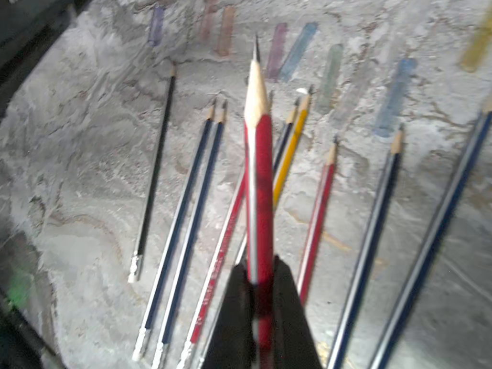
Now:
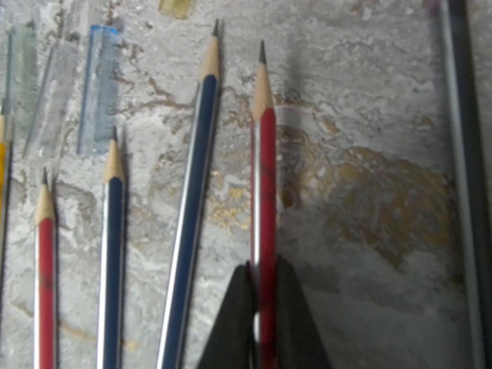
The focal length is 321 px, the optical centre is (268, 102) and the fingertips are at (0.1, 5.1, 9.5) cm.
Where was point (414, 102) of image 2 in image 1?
out of view
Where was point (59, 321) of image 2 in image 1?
[322, 231]
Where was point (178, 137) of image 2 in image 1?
[449, 143]
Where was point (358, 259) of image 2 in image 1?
out of view
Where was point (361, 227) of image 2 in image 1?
out of view
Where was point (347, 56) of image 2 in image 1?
out of view
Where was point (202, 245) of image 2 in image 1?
[456, 215]
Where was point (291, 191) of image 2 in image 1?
out of view
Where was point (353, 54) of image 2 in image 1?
out of view
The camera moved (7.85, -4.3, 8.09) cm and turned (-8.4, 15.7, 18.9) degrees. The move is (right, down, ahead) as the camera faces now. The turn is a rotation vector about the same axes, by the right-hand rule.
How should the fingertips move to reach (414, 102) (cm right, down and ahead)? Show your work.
Same point in image 1: out of view, so can't triangulate
Depth ≈ 8.9 cm
Right of the camera = (x - centre x) × depth / focal length = (414 - 268) × 8.9 / 321 = 4.0 cm
Down from the camera = (y - centre y) × depth / focal length = (102 - 102) × 8.9 / 321 = 0.0 cm
Offset = (right, down, depth) - fingertips = (4.0, 0.0, 8.9) - (0.1, 5.1, 9.5) = (3.9, -5.1, -0.6) cm
If I closed now, would that point be between the fingertips? no
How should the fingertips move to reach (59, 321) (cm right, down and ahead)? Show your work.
Same point in image 1: (322, 231)
Lens distortion: small
With the camera's turn undone = (322, 231) rotated by (8.4, -15.7, -18.9) degrees = (263, 169)
Disparity in x = 263 - 59 = 204 px
Pixels from centre = 263 - 268 = -5 px
Depth = (focal length × move right - pixels from centre × move ahead) / disparity = (321 × 7.85 - (-5) × 8.09) / 204 = (2519.85 - (-40.45)) / 204 = 2560.3 / 204 = 12.6 cm
Right of the camera ≈ -8.2 cm
Down from the camera ≈ 8.1 cm
Offset = (right, down, depth) - fingertips = (-8.2, 8.1, 12.6) - (0.1, 5.1, 9.5) = (-8.3, 3.0, 3.1) cm
If I closed now, would that point be between the fingertips? no
